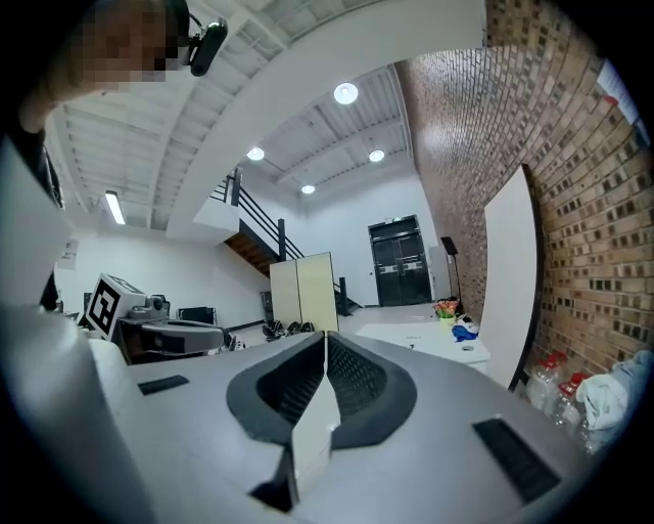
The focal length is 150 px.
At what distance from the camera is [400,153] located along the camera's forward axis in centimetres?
551.0

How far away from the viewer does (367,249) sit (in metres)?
6.15

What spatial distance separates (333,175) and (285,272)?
5.43 m

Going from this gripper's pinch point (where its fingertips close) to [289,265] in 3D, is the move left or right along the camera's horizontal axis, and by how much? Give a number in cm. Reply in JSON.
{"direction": "left", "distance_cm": 89.8}

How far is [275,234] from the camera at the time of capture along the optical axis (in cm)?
461.2

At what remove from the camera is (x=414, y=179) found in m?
5.32

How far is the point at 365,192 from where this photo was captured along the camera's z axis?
20.704 feet

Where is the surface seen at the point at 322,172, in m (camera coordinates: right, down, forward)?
(-0.204, -3.895, 6.458)

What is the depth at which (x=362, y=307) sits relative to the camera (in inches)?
238.86

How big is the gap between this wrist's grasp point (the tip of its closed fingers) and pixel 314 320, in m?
3.42

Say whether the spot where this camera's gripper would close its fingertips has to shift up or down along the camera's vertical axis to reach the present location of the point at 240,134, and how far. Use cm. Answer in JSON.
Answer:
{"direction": "up", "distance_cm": 119.8}

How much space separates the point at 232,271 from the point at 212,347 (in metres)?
5.02

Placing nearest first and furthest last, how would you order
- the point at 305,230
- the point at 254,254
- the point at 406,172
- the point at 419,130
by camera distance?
1. the point at 419,130
2. the point at 254,254
3. the point at 406,172
4. the point at 305,230

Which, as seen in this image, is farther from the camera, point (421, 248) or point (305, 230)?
point (305, 230)

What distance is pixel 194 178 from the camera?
4.692ft

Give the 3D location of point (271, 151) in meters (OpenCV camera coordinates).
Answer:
(-2.051, -3.925, 4.849)

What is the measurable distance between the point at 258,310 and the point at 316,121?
6.47m

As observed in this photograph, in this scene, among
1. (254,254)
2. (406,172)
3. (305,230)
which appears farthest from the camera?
(305,230)

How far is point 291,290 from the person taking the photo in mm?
3598

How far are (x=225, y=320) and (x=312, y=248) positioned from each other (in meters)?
4.78

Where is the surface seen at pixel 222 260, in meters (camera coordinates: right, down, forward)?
(-3.120, 0.064, 4.082)

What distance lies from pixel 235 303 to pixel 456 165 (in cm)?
606.8

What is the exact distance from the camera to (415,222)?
17.443 feet

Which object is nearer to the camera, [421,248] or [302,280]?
[302,280]

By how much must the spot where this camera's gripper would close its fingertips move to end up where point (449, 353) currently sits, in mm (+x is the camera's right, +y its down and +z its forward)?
(603, 412, 456)

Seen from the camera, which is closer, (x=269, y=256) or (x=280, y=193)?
(x=269, y=256)

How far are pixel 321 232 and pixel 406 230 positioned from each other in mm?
3728
